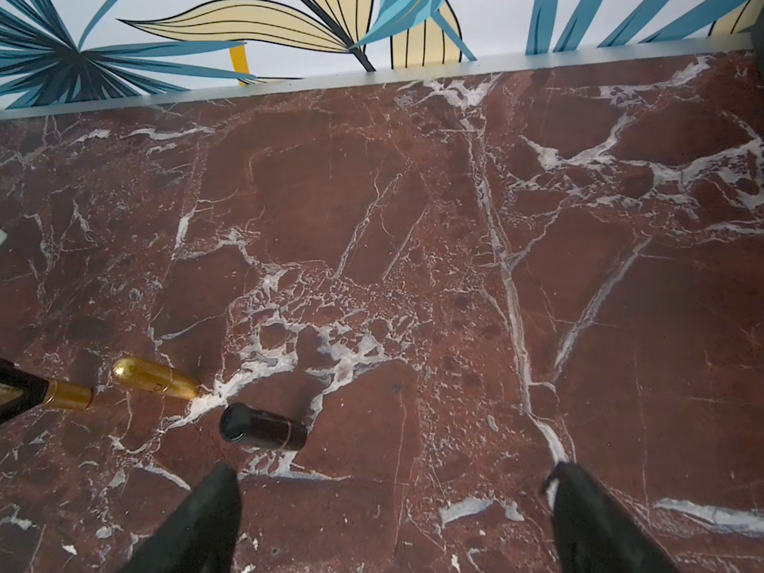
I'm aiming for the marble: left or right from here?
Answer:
right
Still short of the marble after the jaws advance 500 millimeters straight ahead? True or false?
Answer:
false
